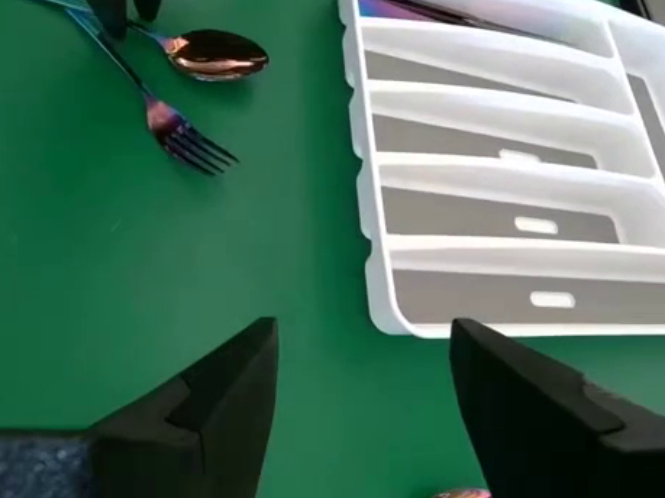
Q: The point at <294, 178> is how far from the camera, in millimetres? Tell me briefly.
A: From the viewpoint of this photo, the point at <294, 178> is 298 millimetres away.
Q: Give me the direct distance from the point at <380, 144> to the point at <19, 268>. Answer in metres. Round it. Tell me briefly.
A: Between the point at <380, 144> and the point at <19, 268>, the distance is 0.23 metres.
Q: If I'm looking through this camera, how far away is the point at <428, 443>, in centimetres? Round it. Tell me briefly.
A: The distance from the camera to the point at <428, 443> is 27 centimetres.
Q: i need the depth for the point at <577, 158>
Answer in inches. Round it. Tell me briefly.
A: The point at <577, 158> appears at a camera distance of 16 inches.
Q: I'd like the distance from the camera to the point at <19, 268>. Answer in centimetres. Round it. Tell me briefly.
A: The point at <19, 268> appears at a camera distance of 22 centimetres.
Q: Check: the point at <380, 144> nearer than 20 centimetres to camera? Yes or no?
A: no
